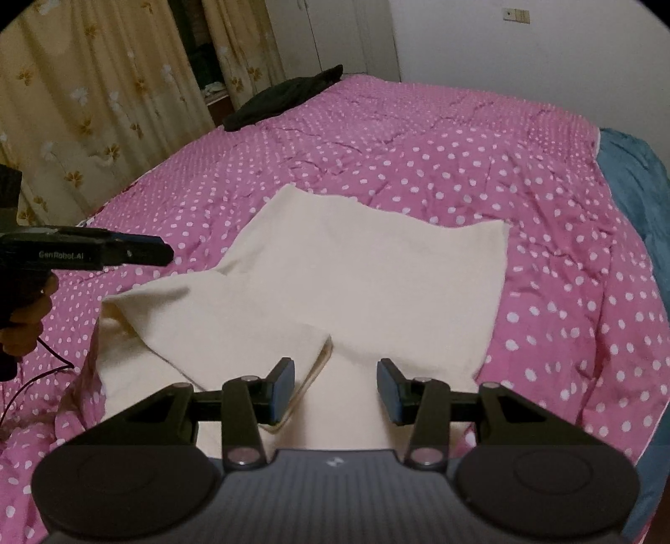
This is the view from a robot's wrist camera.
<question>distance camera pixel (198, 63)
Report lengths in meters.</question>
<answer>1.834 meters</answer>
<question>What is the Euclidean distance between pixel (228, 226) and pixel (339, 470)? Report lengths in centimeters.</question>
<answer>37.9 centimeters</answer>
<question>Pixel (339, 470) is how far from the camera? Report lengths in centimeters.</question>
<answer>5.3 centimeters</answer>
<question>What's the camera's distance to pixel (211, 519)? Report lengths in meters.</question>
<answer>0.037 meters</answer>
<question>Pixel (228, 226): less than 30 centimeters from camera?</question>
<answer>no</answer>
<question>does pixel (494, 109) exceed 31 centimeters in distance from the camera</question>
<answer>yes</answer>
